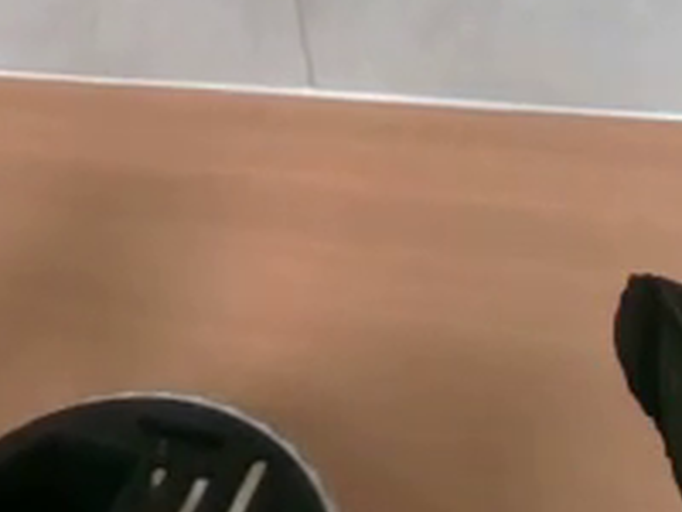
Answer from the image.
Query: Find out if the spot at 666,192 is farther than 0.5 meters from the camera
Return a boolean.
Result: true
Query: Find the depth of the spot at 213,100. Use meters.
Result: 0.855 meters
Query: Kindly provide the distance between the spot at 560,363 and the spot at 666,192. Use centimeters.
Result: 14.3 centimeters
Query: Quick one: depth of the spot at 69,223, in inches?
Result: 31.6 inches
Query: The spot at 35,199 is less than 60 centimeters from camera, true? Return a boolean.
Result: false
